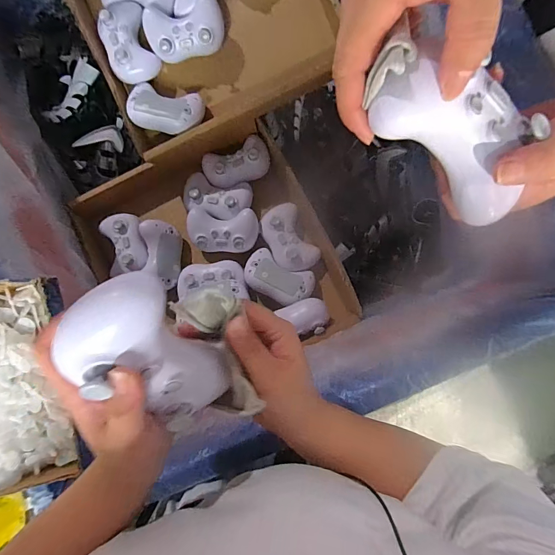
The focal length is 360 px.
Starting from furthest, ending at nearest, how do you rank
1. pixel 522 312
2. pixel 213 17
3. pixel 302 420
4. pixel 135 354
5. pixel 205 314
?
pixel 213 17, pixel 522 312, pixel 302 420, pixel 205 314, pixel 135 354

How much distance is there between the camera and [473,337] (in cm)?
33.1

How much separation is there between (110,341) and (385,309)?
447 mm

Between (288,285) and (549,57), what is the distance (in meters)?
0.39

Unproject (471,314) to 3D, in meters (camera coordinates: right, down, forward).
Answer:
(0.201, 0.038, 0.377)

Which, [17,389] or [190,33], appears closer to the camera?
[17,389]

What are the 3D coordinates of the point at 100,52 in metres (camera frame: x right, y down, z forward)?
(-0.270, -0.344, 0.557)

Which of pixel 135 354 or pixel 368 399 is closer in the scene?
pixel 135 354

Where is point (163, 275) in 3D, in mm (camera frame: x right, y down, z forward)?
(-182, -4, 584)

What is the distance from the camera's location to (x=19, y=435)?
1.128 feet

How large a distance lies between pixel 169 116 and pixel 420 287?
0.51 m

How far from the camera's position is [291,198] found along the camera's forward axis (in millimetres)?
608

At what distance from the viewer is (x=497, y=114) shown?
202 mm

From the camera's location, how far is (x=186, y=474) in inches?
13.90

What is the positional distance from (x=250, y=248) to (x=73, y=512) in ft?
1.38

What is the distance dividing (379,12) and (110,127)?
1.930ft

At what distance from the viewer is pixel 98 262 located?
23.57 inches

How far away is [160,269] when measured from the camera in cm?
57.9

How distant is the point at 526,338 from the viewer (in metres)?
0.32

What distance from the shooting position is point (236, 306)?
22.7 cm

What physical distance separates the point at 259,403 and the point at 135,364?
8.2 centimetres

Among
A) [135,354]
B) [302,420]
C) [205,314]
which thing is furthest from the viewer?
[302,420]
